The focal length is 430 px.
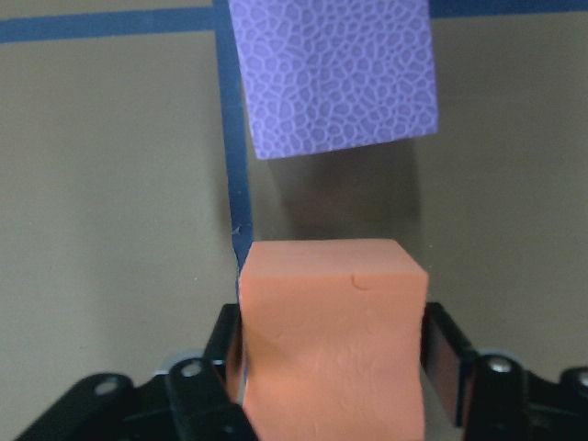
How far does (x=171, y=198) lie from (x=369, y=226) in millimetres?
94

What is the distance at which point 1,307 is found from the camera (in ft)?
0.686

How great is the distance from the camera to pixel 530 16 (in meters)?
0.187

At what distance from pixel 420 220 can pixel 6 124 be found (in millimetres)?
194

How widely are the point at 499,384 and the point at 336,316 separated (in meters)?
0.052

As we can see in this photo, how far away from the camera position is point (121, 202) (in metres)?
0.200

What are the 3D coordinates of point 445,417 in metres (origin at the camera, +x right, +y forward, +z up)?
(0.076, 0.226, -0.105)

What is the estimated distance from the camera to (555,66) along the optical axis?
191mm

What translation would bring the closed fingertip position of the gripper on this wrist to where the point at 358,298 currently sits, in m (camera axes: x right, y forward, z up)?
(0.007, -0.023, 0.014)

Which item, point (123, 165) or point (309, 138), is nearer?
point (309, 138)

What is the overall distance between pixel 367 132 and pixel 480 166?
0.297 feet

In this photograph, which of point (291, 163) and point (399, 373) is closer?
point (399, 373)

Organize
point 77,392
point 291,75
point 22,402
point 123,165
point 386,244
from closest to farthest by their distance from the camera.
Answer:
1. point 77,392
2. point 291,75
3. point 386,244
4. point 123,165
5. point 22,402

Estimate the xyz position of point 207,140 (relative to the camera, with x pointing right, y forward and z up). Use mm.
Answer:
(-43, 195, 36)

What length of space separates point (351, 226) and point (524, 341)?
108 mm

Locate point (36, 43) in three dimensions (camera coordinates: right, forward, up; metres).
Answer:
(-0.115, 0.185, 0.076)

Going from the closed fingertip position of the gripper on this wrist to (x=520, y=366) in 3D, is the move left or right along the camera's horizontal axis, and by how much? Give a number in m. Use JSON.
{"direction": "right", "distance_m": 0.043}

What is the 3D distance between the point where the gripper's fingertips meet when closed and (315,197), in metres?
0.065

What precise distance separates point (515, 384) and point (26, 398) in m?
0.232

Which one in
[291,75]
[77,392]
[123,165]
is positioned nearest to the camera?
[77,392]

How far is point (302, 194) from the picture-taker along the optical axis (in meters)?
0.200

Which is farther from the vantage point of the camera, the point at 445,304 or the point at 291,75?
the point at 445,304

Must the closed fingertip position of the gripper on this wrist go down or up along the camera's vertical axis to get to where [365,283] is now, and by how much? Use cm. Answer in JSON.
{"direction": "up", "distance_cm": 1.8}

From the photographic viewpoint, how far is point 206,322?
21.3 cm

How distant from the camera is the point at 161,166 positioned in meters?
0.197

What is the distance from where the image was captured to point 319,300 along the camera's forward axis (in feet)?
0.445

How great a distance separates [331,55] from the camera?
12.9cm
